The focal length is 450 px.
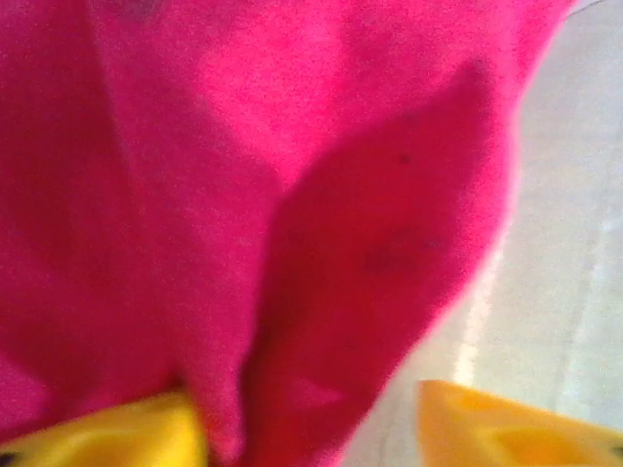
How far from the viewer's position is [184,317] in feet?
0.32

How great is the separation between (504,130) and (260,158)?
5.9 centimetres

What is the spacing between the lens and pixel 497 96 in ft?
0.36

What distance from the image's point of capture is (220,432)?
9.7 centimetres

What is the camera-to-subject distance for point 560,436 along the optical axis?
0.224ft

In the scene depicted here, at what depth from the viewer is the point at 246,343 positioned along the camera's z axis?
0.332ft

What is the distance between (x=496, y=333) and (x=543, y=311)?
0.043 ft

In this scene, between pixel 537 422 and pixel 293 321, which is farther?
pixel 293 321

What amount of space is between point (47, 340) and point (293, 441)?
0.06 m

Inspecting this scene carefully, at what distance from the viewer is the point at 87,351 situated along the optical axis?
0.326ft

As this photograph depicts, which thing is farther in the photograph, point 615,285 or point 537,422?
point 615,285

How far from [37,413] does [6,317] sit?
0.072 feet

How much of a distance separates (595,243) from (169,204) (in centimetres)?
10.1

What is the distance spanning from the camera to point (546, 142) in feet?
0.36

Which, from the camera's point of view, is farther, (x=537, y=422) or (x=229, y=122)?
(x=229, y=122)

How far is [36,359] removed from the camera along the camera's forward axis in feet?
0.32

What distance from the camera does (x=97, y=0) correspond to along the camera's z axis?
101 millimetres

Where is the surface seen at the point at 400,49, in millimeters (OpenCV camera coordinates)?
(22, -45, 109)

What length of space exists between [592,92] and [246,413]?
0.11 metres

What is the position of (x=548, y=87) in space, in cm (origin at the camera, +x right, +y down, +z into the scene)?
(5.8, -3.6, 11.0)

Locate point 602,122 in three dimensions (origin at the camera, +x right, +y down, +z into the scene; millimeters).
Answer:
(72, -27, 111)
